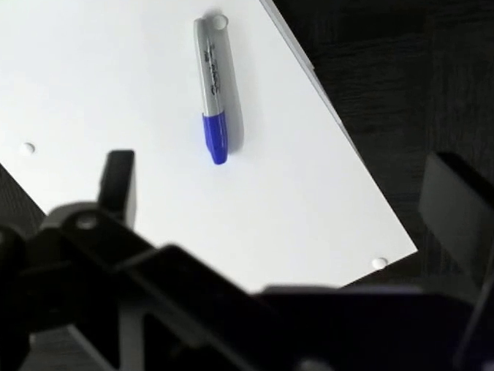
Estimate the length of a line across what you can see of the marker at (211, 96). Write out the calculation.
True span ≈ 13.2 cm
Edges: (204, 19), (218, 164)
Span in the image = √((218 - 204)² + (164 - 19)²) = 146 px
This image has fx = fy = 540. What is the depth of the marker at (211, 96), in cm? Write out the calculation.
Depth = focal length × true span / span in the image = 540 × 13.2 / 146 = 48.8 cm
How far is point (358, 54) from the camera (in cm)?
106.4
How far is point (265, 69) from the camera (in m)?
0.48
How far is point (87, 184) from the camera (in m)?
0.53
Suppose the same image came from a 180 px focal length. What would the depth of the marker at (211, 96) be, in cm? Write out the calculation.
Depth = focal length × true span / span in the image = 180 × 13.2 / 146 = 16.3 cm
